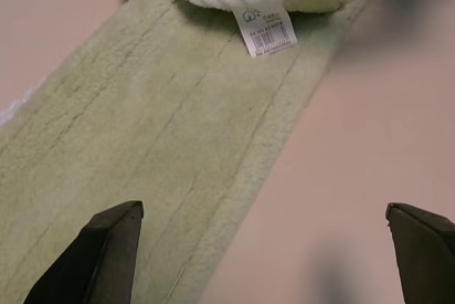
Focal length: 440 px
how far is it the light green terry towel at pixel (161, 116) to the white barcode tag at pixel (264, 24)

7.3 centimetres

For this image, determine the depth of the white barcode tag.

21.4 centimetres

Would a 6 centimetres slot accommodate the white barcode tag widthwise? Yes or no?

yes

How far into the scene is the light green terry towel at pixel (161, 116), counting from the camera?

18.6 centimetres

